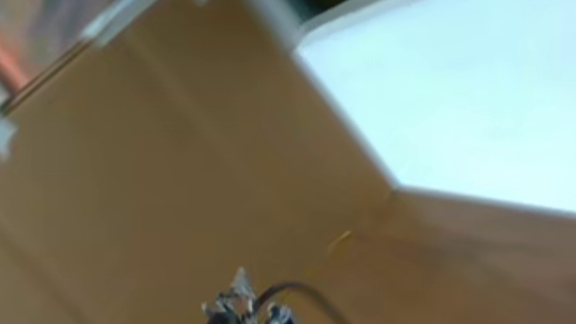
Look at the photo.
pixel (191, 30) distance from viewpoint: 101.4 cm
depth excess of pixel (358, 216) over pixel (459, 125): 32.7 cm
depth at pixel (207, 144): 103.3 cm
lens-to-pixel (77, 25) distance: 95.2 cm
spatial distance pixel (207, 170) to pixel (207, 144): 4.8 cm
